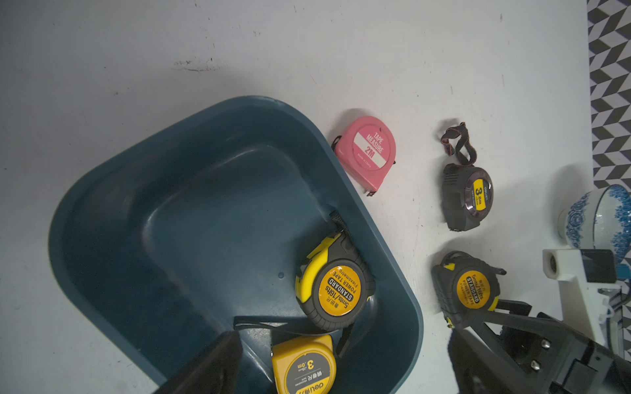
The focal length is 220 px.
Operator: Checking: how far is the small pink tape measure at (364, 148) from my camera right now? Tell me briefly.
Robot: Roughly 23.0 cm.
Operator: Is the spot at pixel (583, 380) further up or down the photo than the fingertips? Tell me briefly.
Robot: The spot at pixel (583, 380) is further down in the photo.
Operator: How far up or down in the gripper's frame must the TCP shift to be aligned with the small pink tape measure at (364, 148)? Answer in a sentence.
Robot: It's 3.5 cm up in the gripper's frame.
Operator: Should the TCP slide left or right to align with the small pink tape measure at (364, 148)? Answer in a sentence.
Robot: I'd say right.
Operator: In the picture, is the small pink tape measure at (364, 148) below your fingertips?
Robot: No.
